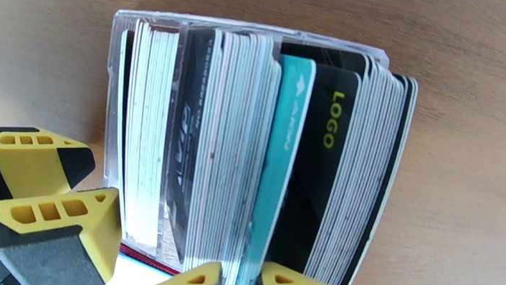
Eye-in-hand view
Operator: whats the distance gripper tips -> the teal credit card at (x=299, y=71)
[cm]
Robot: 6.2
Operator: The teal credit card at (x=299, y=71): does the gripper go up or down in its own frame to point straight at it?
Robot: up
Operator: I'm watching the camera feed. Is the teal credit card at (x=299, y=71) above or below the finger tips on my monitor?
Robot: above
